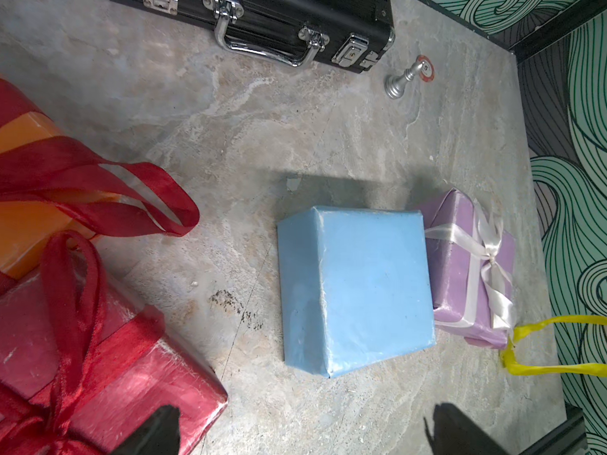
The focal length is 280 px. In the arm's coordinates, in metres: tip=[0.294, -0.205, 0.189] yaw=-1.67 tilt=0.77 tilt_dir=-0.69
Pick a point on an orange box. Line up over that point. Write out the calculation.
Orange box: pixel (6, 229)
Where the gripper would land: (209, 342)
Offset right in the image ≈ -0.115 m
Offset up in the image ≈ 0.069 m
Image right, in the arm's axes = (cos(yaw), sin(yaw)) = (cos(-1.67), sin(-1.67)) = (-0.099, -0.995)
Image up, in the arm's axes = (-sin(yaw), cos(yaw)) = (0.995, -0.099)
Move = offset right × image right + offset up × image up = -0.115 × (-0.099, -0.995) + 0.069 × (0.995, -0.099) = (0.080, 0.108) m
Target = tip + move = (0.294, -0.205) + (0.080, 0.108) = (0.374, -0.097) m
Length of the move = √(0.080² + 0.108²) = 0.134 m
Lined up to begin with (within 0.02 m)? 0.134 ≥ 0.02, so no
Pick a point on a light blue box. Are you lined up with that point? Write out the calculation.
Light blue box: pixel (350, 255)
Where the gripper would land: (209, 342)
Offset right in the image ≈ 0.099 m
Offset up in the image ≈ 0.070 m
Image right, in the arm's axes = (cos(yaw), sin(yaw)) = (cos(-1.67), sin(-1.67)) = (-0.099, -0.995)
Image up, in the arm's axes = (-sin(yaw), cos(yaw)) = (0.995, -0.099)
Move = offset right × image right + offset up × image up = 0.099 × (-0.099, -0.995) + 0.070 × (0.995, -0.099) = (0.060, -0.105) m
Target = tip + move = (0.294, -0.205) + (0.060, -0.105) = (0.354, -0.310) m
Length of the move = √(0.060² + (-0.105)²) = 0.121 m
Lined up (within 0.02 m)? 0.121 ≥ 0.02, so no
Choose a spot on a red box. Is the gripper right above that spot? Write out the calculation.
Red box: pixel (6, 340)
Where the gripper would land: (209, 342)
Offset right in the image ≈ -0.110 m
Offset up in the image ≈ 0.017 m
Image right, in the arm's axes = (cos(yaw), sin(yaw)) = (cos(-1.67), sin(-1.67)) = (-0.099, -0.995)
Image up, in the arm's axes = (-sin(yaw), cos(yaw)) = (0.995, -0.099)
Move = offset right × image right + offset up × image up = -0.110 × (-0.099, -0.995) + 0.017 × (0.995, -0.099) = (0.028, 0.108) m
Target = tip + move = (0.294, -0.205) + (0.028, 0.108) = (0.322, -0.097) m
Length of the move = √(0.028² + 0.108²) = 0.112 m
Lined up (within 0.02 m)? 0.112 ≥ 0.02, so no
